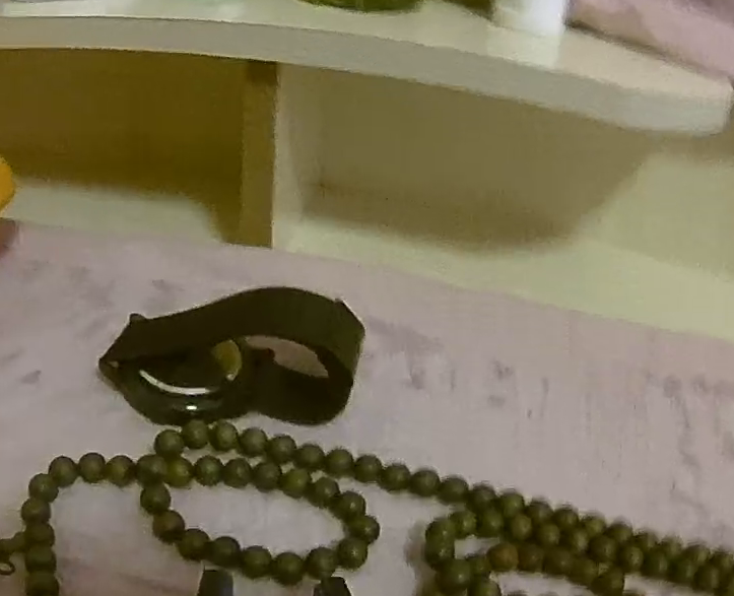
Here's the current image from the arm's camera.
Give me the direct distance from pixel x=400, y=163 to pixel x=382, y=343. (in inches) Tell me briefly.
It's about 5.0 inches.
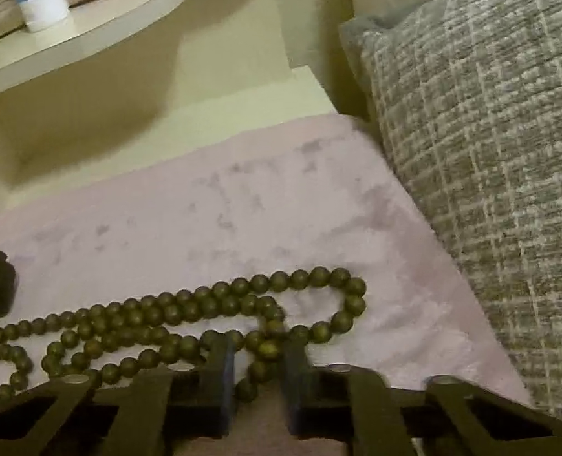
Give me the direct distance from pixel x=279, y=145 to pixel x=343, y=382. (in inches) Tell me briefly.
It's about 7.7 inches.
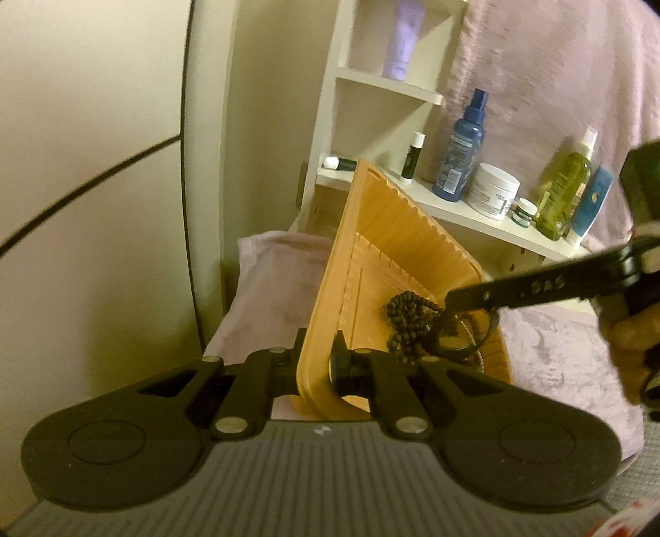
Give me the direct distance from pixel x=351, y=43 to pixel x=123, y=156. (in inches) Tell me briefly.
It's about 12.1 inches.
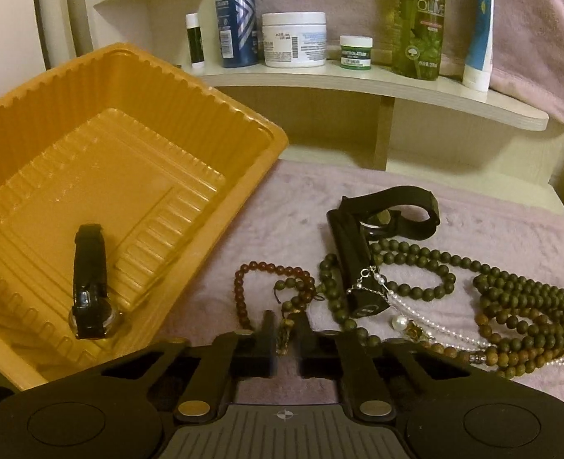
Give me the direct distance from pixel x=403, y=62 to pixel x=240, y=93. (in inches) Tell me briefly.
It's about 7.7 inches.
